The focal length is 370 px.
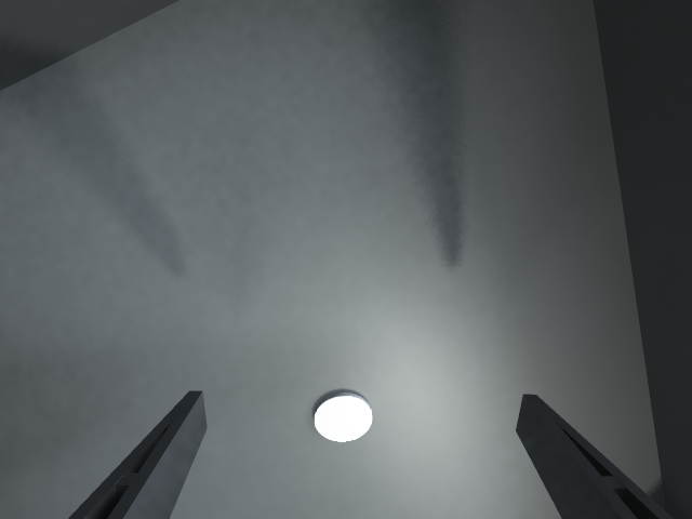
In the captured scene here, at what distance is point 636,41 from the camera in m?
0.088

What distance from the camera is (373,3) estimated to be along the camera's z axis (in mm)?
93

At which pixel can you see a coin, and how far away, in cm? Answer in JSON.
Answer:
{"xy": [343, 416], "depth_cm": 13.7}

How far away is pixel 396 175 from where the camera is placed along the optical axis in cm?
10.9

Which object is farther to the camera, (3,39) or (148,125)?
(148,125)

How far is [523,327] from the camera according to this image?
130mm

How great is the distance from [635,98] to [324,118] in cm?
8.0

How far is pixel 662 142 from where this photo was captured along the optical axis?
0.304 ft

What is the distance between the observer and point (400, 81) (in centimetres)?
10.0

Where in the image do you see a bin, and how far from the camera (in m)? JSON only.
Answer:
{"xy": [344, 248], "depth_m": 0.116}

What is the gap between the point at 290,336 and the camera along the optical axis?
0.414 ft

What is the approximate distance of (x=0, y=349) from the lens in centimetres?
12.2

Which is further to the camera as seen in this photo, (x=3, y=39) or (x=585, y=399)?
(x=585, y=399)

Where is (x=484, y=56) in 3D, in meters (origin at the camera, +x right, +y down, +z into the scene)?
(0.037, -0.054, 0.099)

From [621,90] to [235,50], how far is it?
0.335 feet

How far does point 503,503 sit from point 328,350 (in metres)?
0.111

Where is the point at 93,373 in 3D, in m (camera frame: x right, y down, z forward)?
(-0.087, 0.039, 0.127)

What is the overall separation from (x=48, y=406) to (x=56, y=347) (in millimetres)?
26
